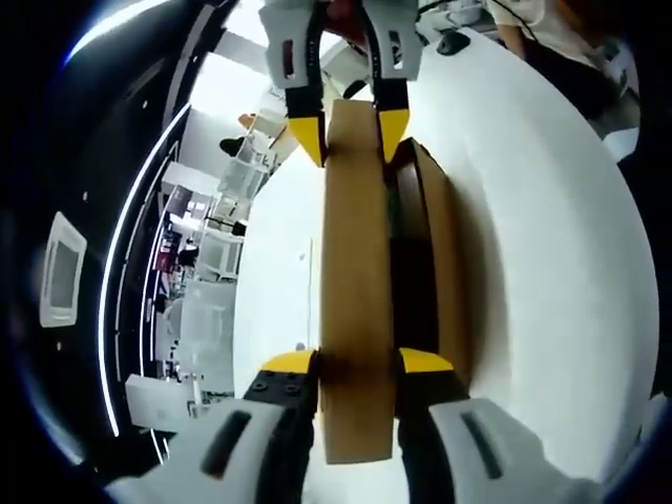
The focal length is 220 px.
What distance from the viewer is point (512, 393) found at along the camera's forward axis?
0.494ft

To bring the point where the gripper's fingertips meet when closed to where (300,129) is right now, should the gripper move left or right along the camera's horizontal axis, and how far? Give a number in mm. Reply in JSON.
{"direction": "left", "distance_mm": 32}

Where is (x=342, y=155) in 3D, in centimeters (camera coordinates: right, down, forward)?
(-0.6, -7.2, 15.2)

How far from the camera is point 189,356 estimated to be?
0.72 m

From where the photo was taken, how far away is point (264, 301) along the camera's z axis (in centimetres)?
60.9

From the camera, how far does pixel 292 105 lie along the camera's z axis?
0.12 meters

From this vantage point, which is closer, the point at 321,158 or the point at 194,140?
the point at 321,158

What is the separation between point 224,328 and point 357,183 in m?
1.03

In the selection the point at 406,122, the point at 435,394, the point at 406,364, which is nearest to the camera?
the point at 435,394

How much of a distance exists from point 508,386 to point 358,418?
18.4cm

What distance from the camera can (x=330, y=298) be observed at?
11.8 centimetres

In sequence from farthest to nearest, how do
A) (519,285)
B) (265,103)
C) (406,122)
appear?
(265,103)
(519,285)
(406,122)

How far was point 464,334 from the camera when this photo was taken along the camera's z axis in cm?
21.0

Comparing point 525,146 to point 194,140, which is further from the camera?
point 194,140

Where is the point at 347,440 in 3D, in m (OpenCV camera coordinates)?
(-0.002, 0.104, 0.090)

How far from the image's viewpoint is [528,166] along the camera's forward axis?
192 millimetres

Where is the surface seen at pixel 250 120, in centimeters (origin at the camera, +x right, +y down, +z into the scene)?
(-173.4, -229.1, 301.2)

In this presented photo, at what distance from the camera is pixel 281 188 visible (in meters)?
0.76

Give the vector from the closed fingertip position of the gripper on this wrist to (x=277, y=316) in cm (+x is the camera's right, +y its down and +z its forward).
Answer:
(-18.4, 11.1, 40.0)

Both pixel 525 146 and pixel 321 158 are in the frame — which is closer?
pixel 321 158

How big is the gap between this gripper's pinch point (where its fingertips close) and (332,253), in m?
0.05

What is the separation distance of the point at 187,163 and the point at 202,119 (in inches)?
52.43

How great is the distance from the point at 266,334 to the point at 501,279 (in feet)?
1.86

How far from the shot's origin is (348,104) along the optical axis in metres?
0.18

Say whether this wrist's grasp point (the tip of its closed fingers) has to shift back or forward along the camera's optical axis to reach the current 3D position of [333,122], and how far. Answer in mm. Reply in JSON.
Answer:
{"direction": "forward", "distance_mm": 44}

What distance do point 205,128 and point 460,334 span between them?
5.59 metres

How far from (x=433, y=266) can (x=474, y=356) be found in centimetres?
12.5
